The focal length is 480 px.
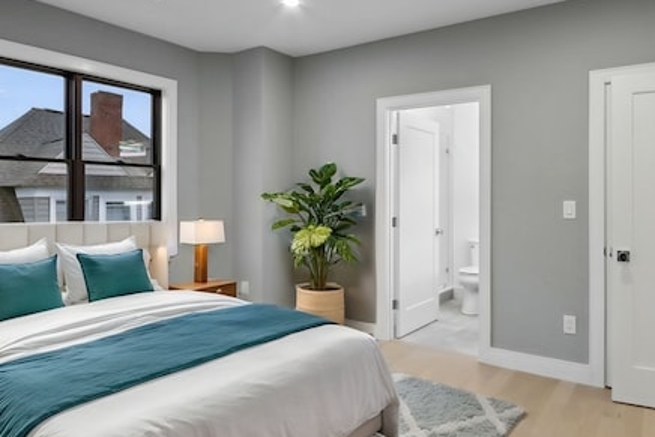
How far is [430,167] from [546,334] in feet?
6.85

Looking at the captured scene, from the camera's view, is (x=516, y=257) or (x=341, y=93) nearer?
(x=516, y=257)

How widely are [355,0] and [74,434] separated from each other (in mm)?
3005

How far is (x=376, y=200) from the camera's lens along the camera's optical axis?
14.1 feet

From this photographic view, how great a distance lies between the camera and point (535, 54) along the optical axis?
133 inches

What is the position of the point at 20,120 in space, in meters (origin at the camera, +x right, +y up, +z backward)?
(-2.20, 0.71, -3.62)

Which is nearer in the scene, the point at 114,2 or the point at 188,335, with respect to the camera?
the point at 188,335

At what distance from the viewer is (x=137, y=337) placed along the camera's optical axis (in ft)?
7.76

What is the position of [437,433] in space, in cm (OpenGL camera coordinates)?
(60, -115, -262)

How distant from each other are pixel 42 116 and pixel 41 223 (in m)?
0.81

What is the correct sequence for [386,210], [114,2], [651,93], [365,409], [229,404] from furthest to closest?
[386,210] > [114,2] > [651,93] > [365,409] > [229,404]

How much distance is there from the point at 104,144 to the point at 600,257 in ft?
12.7

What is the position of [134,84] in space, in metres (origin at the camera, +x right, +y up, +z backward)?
(-1.64, 1.15, -4.21)

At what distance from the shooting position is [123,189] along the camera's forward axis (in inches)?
167

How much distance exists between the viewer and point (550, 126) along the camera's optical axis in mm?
3339

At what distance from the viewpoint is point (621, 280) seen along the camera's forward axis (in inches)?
118

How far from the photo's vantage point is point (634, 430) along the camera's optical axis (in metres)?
2.63

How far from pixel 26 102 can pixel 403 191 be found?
3.05 meters

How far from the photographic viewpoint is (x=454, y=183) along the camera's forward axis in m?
5.86

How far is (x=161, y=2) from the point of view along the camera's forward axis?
11.4 feet

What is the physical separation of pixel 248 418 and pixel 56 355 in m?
0.92

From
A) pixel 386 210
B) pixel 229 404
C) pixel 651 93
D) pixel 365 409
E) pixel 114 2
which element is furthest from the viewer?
pixel 386 210
